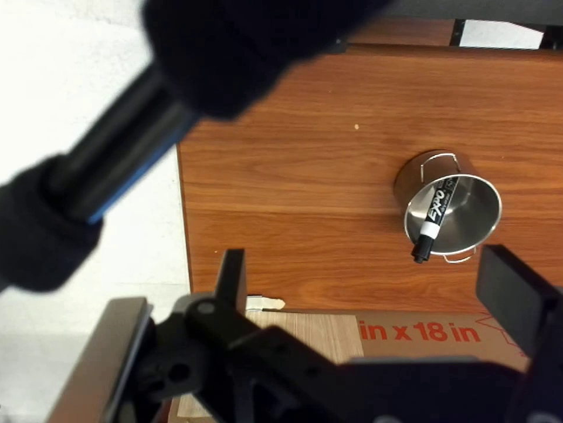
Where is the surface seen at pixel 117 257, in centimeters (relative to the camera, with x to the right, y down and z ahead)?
(-58.0, 16.3, 153.7)

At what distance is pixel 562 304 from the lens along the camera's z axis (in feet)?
0.375

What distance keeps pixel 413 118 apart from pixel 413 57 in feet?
0.207

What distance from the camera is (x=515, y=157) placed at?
0.478 m

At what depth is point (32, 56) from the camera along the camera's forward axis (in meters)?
1.184

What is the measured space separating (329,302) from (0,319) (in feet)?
5.508

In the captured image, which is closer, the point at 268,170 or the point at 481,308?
the point at 268,170

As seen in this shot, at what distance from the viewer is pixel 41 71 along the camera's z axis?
1206 millimetres

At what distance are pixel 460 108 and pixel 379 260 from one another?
0.215 meters

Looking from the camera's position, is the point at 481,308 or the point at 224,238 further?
the point at 481,308

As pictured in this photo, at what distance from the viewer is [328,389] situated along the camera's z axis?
3.01 inches

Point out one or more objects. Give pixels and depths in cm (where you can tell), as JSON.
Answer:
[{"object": "marker", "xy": [437, 209], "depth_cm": 44.9}, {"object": "pot", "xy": [474, 218], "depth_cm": 47.7}, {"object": "blurred dark cable", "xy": [125, 135]}]

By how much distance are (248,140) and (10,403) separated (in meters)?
2.236

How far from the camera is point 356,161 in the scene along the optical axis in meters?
0.482

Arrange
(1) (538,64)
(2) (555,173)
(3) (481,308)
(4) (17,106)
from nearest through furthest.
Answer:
(1) (538,64)
(2) (555,173)
(3) (481,308)
(4) (17,106)

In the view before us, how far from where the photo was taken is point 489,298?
152 millimetres

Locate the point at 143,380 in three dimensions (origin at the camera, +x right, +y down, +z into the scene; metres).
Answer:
(-0.034, 0.042, 0.107)

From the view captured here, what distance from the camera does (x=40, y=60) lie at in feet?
3.906
